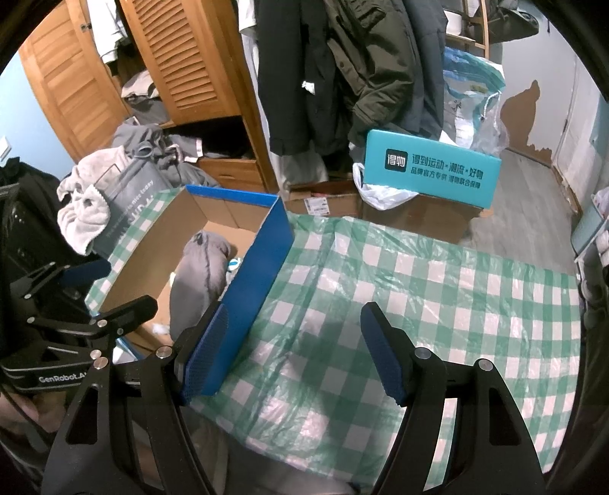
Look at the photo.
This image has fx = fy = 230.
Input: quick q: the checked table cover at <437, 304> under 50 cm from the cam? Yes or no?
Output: Yes
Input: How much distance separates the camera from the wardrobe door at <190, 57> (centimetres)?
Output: About 52.9 cm
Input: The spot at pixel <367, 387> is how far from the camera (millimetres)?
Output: About 265 mm
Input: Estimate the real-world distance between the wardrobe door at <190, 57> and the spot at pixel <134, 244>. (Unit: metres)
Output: About 0.623 m
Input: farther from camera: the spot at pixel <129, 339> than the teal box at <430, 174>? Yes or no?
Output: No
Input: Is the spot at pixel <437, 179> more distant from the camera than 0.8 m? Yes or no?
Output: No
